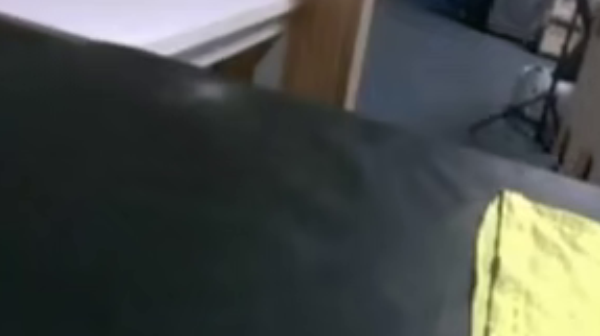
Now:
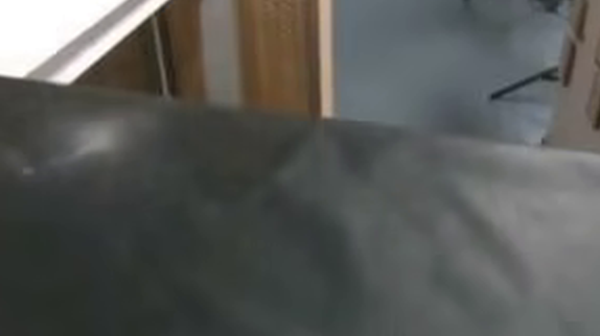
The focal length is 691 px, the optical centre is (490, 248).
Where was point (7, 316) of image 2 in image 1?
[160, 149]
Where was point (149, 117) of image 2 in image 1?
[240, 87]
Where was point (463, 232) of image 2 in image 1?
[431, 178]
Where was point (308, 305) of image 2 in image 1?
[331, 184]
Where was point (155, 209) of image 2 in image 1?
[244, 128]
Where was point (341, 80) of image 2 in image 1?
hidden
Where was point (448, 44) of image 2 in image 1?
hidden
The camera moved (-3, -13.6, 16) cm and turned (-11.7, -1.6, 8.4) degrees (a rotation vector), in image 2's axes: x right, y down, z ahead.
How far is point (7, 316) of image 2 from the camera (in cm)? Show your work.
Same point in image 1: (160, 149)
Lens distortion: too large to triangulate
Depth by eye: about 23.7 cm
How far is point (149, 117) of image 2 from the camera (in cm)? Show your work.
Same point in image 1: (240, 87)
Lens distortion: small
Without the rotation = (240, 87) rotated by (11.7, 1.6, -8.4) degrees = (213, -28)
Parallax in y = -28 - 117 = -145 px
Pixels from centre = -28 - 248 = -276 px
Depth = (focal length * move down - pixels from centre * move ahead) / parallax = (691 * (-13.6) - (-276) * 16) / (-145) = (-9397.6 - (-4416)) / (-145) = -4981.6 / (-145) = 34.4 cm
